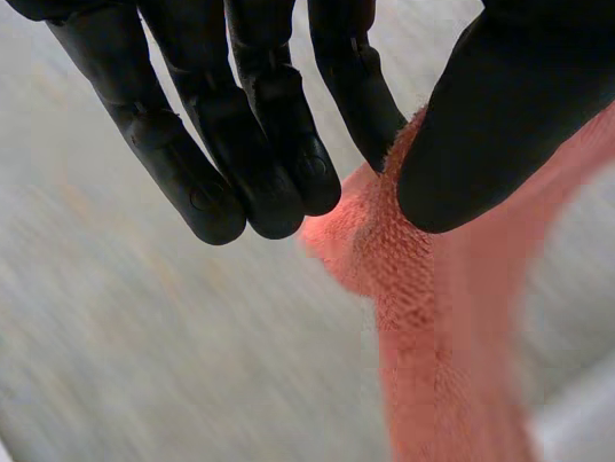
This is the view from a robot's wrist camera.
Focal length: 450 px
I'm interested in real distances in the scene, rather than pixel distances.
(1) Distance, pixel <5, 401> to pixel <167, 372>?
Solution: ~20 centimetres
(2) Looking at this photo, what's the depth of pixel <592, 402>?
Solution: ~53 centimetres
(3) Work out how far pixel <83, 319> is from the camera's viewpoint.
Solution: ~57 centimetres
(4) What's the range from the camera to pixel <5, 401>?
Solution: ~56 centimetres
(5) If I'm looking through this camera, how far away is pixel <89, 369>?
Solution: ~57 centimetres
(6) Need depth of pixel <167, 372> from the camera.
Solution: ~57 centimetres
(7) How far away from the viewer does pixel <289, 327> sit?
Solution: ~58 centimetres
